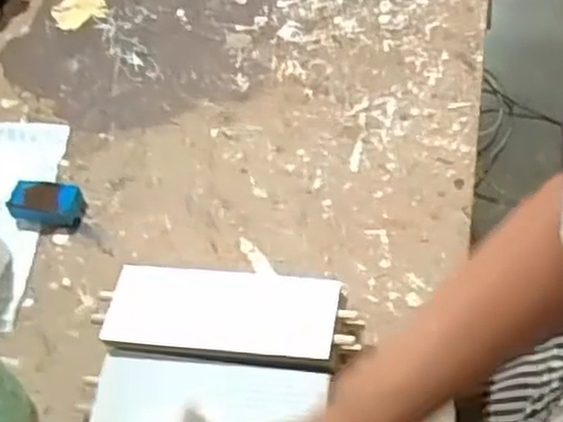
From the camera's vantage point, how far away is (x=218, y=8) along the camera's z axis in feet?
2.864

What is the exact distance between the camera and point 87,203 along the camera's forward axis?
2.383 ft

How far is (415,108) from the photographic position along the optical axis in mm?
733

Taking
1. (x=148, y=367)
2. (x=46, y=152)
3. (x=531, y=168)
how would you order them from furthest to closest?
(x=531, y=168) > (x=46, y=152) > (x=148, y=367)

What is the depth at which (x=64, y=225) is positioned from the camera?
2.352ft

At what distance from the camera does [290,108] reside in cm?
75.6

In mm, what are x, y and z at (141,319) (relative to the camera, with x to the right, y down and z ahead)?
(-106, 83, 592)

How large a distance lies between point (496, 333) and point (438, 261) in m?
0.197

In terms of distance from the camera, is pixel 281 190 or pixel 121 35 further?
pixel 121 35

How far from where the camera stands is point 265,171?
715 millimetres

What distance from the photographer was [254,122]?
755 mm

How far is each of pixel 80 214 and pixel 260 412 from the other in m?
0.277

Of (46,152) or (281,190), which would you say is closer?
(281,190)

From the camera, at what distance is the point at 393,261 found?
2.068 ft

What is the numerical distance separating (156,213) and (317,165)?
0.511 ft

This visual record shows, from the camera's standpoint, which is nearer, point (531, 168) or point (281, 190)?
point (281, 190)

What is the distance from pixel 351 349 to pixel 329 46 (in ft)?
1.223

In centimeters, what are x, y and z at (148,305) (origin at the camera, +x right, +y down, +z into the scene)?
(-10.1, 7.4, 59.5)

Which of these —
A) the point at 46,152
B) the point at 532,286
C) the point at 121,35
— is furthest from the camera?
the point at 121,35

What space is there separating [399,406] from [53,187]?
0.425 metres

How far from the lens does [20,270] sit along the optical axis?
0.697 m

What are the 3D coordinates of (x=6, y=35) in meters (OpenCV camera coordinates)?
(-0.312, -0.203, 0.901)

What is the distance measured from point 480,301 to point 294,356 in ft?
0.581
